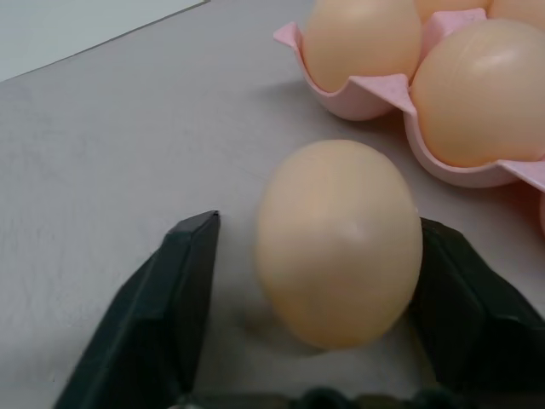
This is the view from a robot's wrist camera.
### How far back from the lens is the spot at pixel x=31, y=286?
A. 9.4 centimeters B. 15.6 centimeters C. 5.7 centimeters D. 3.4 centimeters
A.

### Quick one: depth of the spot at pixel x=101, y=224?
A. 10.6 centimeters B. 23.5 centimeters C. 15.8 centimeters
A.

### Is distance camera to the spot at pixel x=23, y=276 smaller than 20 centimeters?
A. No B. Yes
B.

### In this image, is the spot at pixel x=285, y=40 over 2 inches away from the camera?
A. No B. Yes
B.

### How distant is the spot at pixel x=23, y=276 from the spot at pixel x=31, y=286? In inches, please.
0.2 inches

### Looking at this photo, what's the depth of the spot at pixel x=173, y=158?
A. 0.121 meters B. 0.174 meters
A.

